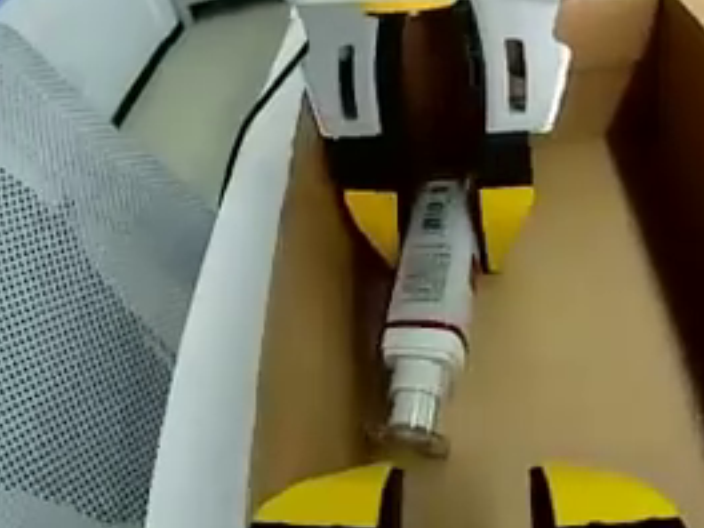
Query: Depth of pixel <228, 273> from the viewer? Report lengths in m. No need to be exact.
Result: 0.28
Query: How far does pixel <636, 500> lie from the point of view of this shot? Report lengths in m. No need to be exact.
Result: 0.08
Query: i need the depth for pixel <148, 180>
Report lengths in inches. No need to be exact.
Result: 12
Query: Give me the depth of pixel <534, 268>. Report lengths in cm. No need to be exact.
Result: 23
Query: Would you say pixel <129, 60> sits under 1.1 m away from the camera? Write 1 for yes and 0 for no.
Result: 0
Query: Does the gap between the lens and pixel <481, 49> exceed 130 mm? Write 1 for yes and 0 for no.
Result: 1
